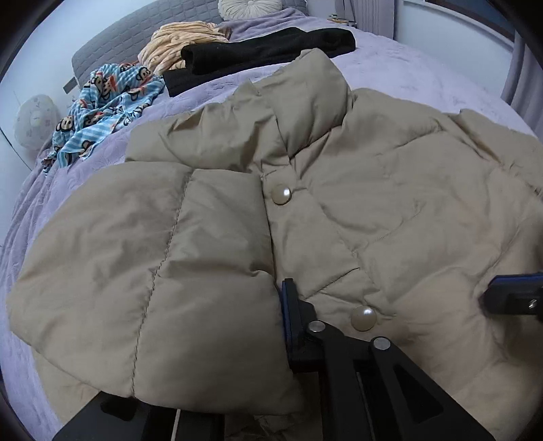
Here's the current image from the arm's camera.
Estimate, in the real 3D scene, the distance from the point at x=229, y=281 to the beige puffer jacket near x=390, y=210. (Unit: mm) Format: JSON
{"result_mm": 102}

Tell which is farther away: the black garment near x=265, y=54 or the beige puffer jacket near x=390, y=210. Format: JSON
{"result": "black garment"}

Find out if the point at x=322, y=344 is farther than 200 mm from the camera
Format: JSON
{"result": false}

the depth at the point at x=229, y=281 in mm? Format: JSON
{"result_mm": 84}

